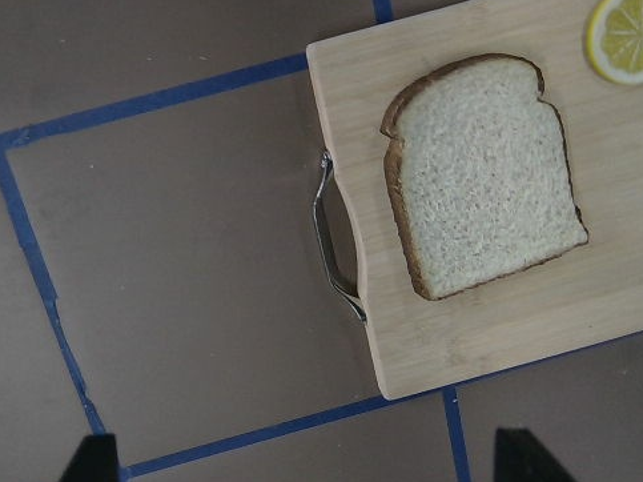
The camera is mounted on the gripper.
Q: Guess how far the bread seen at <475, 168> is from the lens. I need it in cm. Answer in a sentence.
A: From where the picture was taken, the bread seen at <475, 168> is about 36.3 centimetres away.
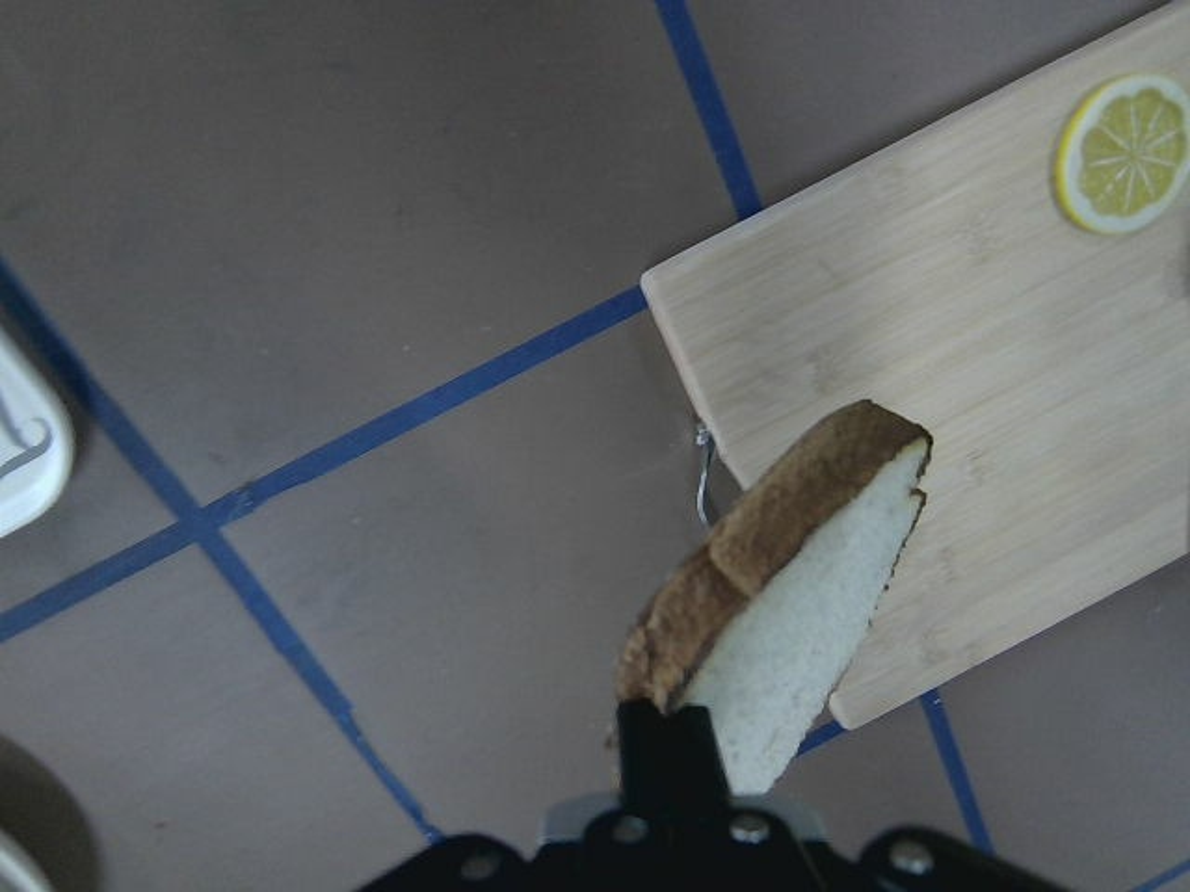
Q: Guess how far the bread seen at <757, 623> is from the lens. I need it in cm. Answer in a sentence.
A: From where the picture was taken, the bread seen at <757, 623> is about 15.9 centimetres away.
